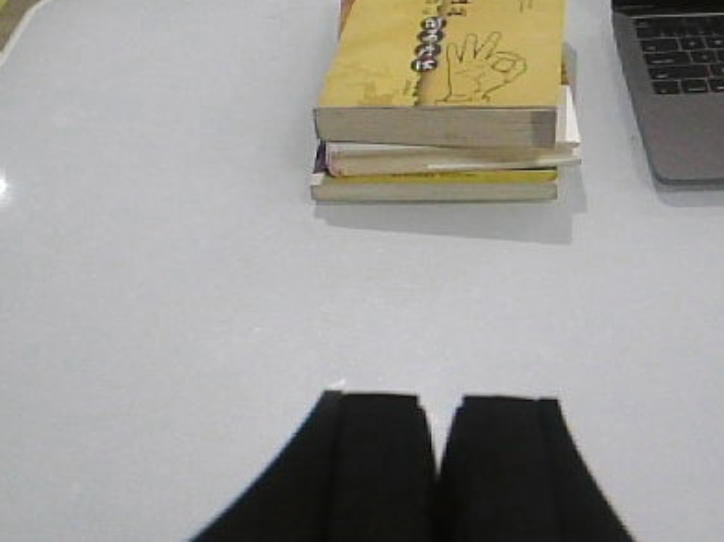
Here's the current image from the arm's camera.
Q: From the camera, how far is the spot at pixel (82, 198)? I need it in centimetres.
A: Somewhere near 60.2 centimetres.
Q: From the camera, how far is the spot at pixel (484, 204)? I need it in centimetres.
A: Somewhere near 56.2 centimetres.
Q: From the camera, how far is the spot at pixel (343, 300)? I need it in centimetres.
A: Somewhere near 51.4 centimetres.
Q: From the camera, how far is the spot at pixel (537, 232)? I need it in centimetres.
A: Somewhere near 53.8 centimetres.
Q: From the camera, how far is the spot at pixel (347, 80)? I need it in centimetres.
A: Somewhere near 55.8 centimetres.
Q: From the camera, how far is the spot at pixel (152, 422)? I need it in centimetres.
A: Somewhere near 46.7 centimetres.
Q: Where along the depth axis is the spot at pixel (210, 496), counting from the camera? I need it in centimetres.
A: It's roughly 43.2 centimetres from the lens.
